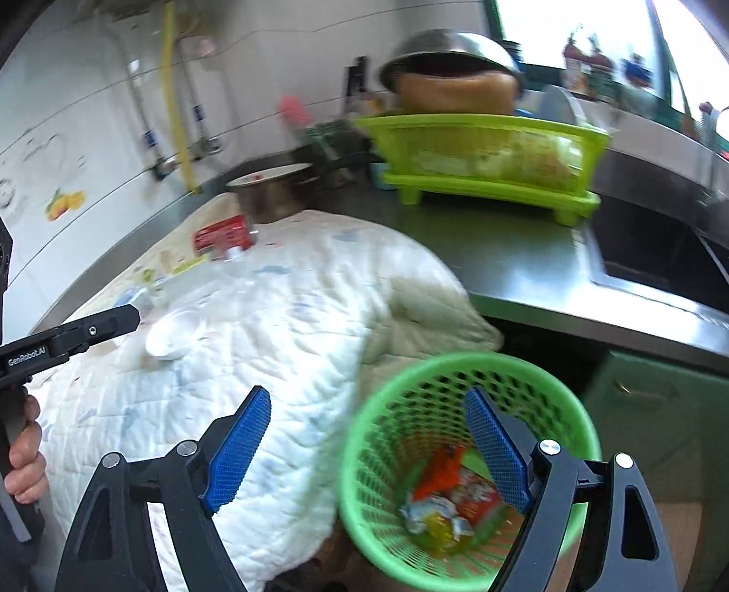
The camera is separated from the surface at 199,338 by 331 mm.
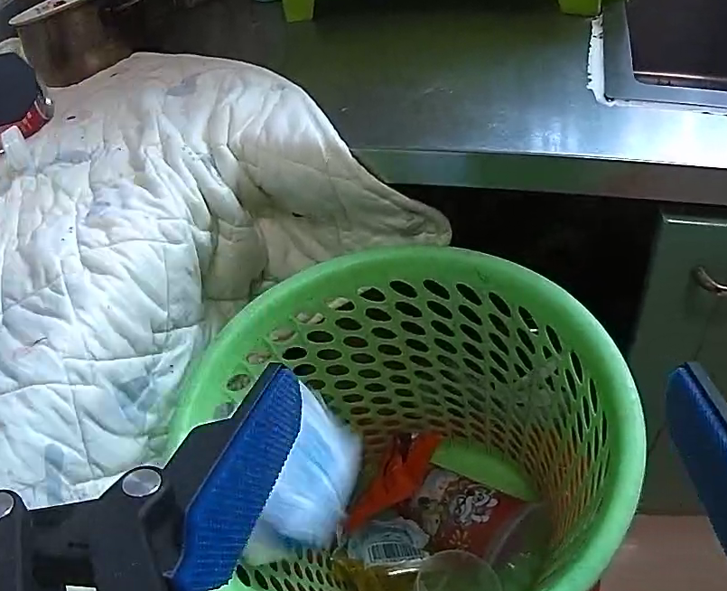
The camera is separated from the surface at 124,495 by 78 mm.
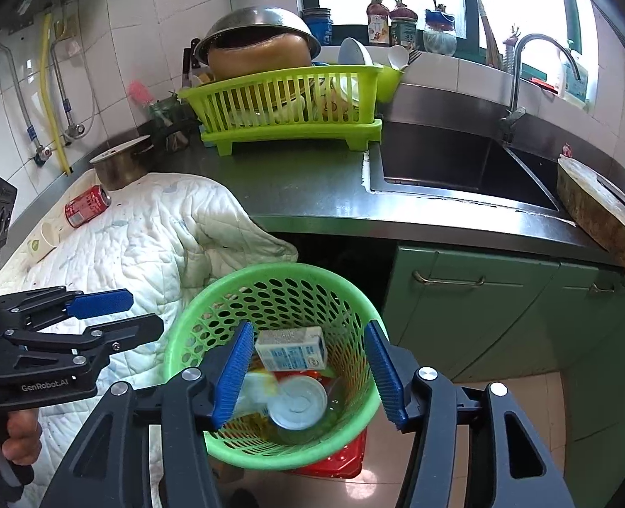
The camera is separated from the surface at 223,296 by 347 mm.
